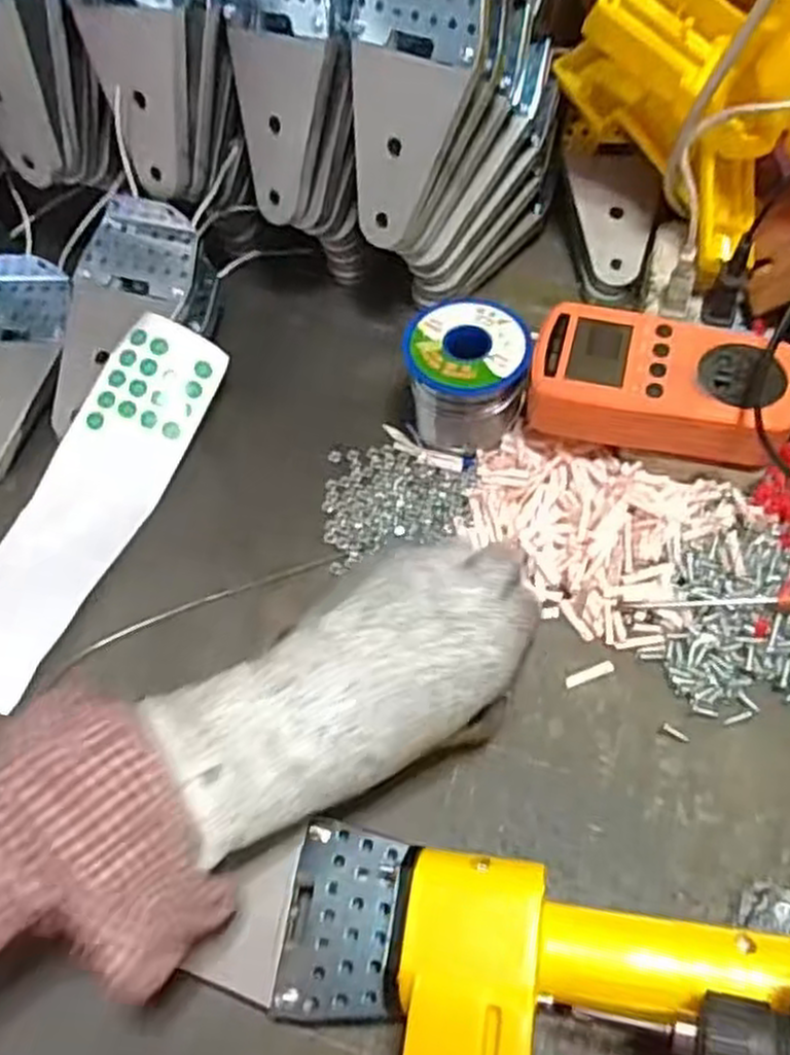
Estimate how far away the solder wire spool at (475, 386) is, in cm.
43.2
